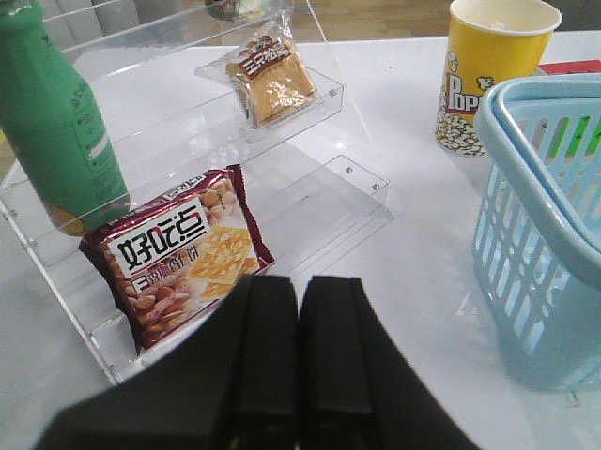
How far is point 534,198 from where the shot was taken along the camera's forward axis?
0.300 m

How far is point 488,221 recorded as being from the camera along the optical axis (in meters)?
0.426

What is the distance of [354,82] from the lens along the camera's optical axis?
2.529ft

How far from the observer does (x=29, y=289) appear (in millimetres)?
474

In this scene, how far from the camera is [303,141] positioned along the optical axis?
0.657 meters

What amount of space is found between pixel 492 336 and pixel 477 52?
1.008 ft

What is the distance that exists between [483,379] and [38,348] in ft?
1.308

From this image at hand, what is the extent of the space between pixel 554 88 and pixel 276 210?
0.311 metres

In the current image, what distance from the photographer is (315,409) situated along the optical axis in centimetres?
7.1

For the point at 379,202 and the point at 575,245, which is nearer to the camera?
the point at 575,245

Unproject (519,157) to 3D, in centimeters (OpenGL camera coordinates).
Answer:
(15.2, 3.2, -32.2)

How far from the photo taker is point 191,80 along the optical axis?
2.590 ft

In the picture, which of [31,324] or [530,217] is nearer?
[530,217]

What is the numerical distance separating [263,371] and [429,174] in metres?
0.552

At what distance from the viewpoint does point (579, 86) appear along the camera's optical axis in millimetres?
398

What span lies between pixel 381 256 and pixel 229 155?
19.7cm

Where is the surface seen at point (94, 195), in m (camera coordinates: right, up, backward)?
(-0.164, 0.007, -0.366)

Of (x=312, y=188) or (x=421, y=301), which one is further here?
(x=312, y=188)

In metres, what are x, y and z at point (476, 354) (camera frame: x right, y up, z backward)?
(0.157, -0.136, -0.417)

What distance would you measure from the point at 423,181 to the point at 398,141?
0.090 metres

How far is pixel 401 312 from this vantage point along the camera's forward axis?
45.0 centimetres

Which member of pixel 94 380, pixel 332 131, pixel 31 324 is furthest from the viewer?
pixel 332 131

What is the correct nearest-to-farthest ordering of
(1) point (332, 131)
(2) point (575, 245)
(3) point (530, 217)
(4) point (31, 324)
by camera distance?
(2) point (575, 245)
(3) point (530, 217)
(4) point (31, 324)
(1) point (332, 131)
